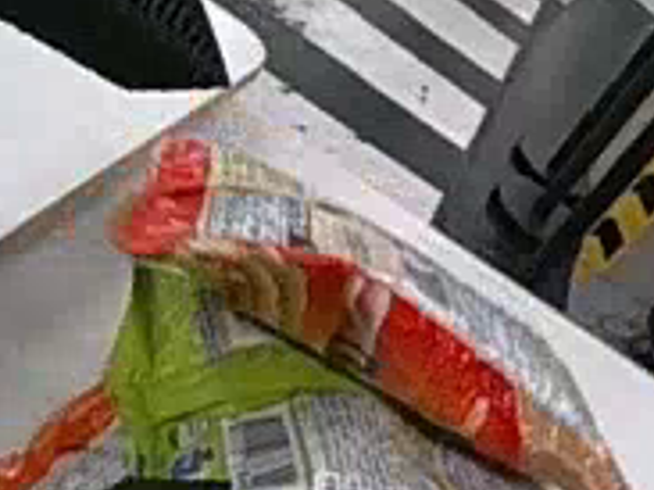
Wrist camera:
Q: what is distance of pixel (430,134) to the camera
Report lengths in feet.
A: About 7.9 feet.
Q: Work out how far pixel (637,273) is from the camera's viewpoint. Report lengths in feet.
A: About 7.3 feet.
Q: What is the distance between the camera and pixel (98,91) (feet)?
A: About 1.6 feet.
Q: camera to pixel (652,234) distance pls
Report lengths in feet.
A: About 7.1 feet.
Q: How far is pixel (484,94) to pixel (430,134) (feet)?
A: About 1.8 feet.
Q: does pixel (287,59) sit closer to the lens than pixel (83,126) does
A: Nope.
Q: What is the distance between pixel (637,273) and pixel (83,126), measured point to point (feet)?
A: About 6.8 feet.
